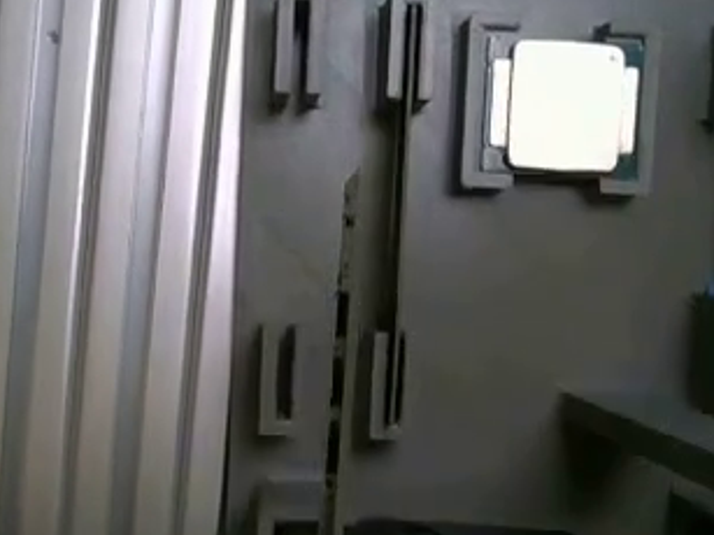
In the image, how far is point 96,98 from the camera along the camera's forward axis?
1.037 ft

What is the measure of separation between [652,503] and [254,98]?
0.200m

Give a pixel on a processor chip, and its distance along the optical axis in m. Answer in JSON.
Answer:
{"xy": [568, 110], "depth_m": 0.316}

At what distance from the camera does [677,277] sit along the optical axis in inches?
13.22

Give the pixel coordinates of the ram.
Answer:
(340, 347)

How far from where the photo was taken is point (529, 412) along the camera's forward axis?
0.327 m

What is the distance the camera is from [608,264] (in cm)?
33.2

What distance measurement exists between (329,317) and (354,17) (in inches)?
4.03

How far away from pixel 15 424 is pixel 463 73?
196 mm

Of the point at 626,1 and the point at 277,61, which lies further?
the point at 626,1

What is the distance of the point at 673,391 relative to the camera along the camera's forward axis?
336mm

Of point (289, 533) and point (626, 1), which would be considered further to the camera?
point (626, 1)

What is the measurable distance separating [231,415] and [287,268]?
0.055 metres

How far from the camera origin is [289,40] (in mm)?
306

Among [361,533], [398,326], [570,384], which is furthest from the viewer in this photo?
[570,384]

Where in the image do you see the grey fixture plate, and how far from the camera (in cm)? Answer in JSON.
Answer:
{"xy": [484, 347], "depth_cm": 32.5}

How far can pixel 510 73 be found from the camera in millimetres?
314

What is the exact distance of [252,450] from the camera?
0.313 m

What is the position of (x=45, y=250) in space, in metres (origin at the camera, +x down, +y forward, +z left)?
(-0.006, 0.310, 0.109)

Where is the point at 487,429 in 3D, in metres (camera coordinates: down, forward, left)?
(0.057, 0.325, -0.045)
